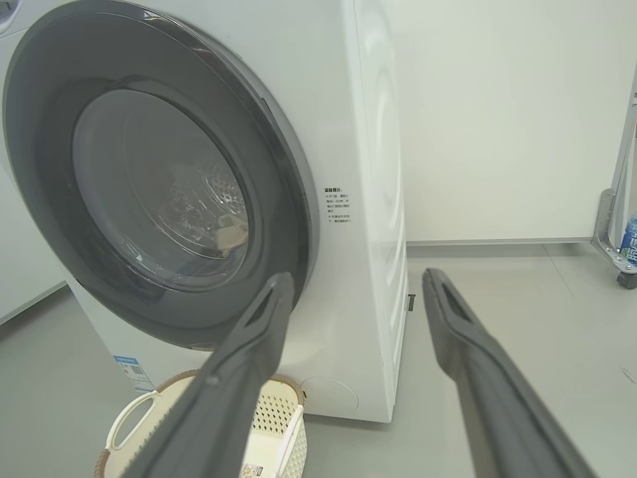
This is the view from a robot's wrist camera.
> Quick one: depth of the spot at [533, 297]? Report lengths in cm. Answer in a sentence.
The range from the camera to the spot at [533, 297] is 83.8 centimetres.
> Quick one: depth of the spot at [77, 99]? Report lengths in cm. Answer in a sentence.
The range from the camera to the spot at [77, 99] is 45.7 centimetres.
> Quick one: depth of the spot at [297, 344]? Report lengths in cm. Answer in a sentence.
The range from the camera to the spot at [297, 344] is 53.9 centimetres.
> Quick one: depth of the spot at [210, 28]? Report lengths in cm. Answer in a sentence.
The range from the camera to the spot at [210, 28] is 35.5 centimetres.
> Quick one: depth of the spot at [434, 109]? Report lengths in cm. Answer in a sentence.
The range from the camera to the spot at [434, 109] is 90.2 centimetres.
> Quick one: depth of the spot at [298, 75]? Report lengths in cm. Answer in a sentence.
The range from the camera to the spot at [298, 75] is 35.0 centimetres.
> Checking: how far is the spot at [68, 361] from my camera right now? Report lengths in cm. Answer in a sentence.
As far as I can tell, the spot at [68, 361] is 98.4 centimetres from the camera.
